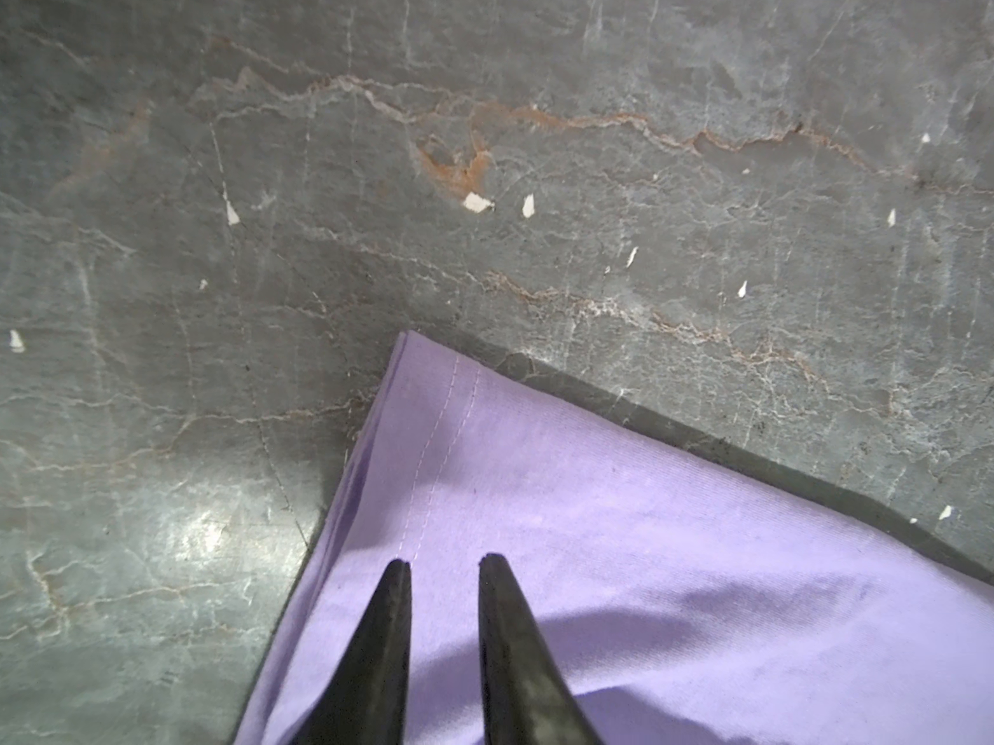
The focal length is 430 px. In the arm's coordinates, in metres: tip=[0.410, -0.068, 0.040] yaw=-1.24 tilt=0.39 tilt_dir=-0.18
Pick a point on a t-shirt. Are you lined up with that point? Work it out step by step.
T-shirt: at (597, 510)
Spot straight below the gripper: (424, 532)
Error right in the image ≈ 0.050 m
Error up in the image ≈ 0.002 m
Image right, in the arm's axes = (cos(yaw), sin(yaw)) = (cos(-1.24), sin(-1.24)) = (0.325, -0.946)
Image up, in the arm's axes = (-sin(yaw), cos(yaw)) = (0.946, 0.325)
Move = error right × image right + error up × image up = 0.050 × (0.325, -0.946) + 0.002 × (0.946, 0.325) = (0.018, -0.047) m
Goal = tip + move = (0.410, -0.068) + (0.018, -0.047) = (0.428, -0.115) m
Distance to move = √(0.018² + (-0.047)²) = 0.050 m
Lined up (within 0.02 m)? 0.050 ≥ 0.02, so no
